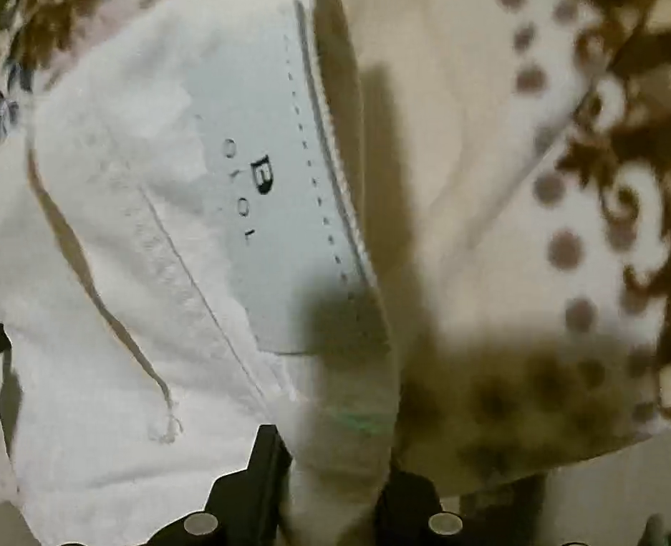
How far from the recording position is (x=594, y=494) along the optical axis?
0.508 m

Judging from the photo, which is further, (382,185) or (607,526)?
(607,526)

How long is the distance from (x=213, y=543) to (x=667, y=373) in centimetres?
13.9

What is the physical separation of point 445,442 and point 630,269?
88mm

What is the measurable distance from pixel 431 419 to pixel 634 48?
14.6 centimetres

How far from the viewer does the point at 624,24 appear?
101mm

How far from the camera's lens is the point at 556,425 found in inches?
5.14

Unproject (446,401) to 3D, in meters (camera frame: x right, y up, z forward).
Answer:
(0.039, -0.044, 0.146)

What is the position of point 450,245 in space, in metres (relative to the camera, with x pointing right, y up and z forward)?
(0.037, 0.009, 0.139)

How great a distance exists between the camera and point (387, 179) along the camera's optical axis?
0.146 metres

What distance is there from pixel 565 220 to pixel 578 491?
0.592 meters

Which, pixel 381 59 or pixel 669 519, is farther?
pixel 669 519

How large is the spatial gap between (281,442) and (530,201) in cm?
10.0

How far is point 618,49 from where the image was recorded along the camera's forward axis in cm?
10.4

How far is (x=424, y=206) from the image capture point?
0.141 meters

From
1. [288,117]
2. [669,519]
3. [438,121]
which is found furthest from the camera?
[669,519]

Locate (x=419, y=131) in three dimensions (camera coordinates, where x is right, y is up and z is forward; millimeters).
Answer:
(27, 46, 137)

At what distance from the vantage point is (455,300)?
140 millimetres

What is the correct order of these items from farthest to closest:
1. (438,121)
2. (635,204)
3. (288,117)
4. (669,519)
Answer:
1. (669,519)
2. (438,121)
3. (635,204)
4. (288,117)

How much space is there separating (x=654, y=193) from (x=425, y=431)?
0.113m

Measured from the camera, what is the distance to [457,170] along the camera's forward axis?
0.442ft

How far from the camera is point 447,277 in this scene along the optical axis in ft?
0.461
